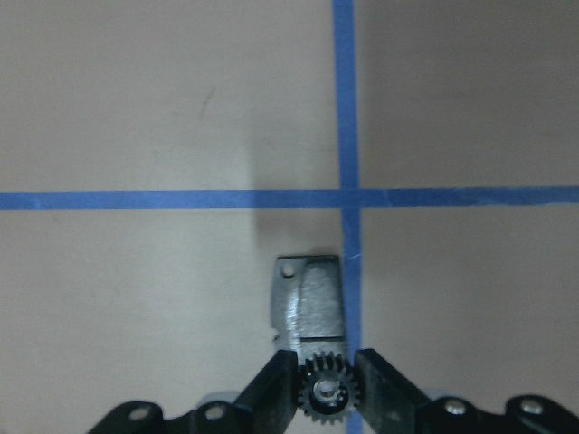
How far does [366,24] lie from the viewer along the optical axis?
199 mm

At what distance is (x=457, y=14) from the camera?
0.20 m

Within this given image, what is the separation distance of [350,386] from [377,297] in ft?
0.35

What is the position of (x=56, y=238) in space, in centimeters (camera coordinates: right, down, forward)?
(-13.2, 1.1, 23.5)

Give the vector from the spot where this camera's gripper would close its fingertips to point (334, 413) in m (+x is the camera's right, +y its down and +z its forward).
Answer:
(0.000, 0.000, -0.037)

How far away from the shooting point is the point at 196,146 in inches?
8.57

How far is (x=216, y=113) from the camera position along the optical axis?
21.3cm

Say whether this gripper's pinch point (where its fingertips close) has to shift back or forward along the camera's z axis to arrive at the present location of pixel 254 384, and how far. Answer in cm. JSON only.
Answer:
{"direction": "back", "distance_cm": 3.8}

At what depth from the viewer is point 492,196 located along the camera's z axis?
213 mm

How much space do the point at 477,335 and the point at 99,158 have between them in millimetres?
226

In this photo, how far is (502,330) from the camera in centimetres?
23.0

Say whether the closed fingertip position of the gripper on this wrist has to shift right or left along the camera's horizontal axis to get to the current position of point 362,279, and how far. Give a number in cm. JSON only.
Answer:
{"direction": "right", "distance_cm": 2.6}

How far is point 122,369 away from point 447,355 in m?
0.19

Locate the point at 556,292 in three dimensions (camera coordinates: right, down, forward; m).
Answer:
(0.141, 0.039, 0.223)

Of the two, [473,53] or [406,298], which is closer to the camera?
[473,53]

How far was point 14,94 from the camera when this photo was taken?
21.7 centimetres

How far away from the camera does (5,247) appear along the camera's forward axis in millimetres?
238

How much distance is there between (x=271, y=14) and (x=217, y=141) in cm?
6.7

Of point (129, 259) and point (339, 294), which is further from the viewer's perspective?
point (129, 259)

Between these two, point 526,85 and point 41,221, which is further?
point 41,221

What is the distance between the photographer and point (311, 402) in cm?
11.2

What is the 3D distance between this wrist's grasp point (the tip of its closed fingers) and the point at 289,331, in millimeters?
59

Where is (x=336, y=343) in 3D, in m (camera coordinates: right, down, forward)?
(0.023, 0.063, 0.212)

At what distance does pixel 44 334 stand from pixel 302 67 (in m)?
0.21

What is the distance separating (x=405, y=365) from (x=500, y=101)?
0.15 m
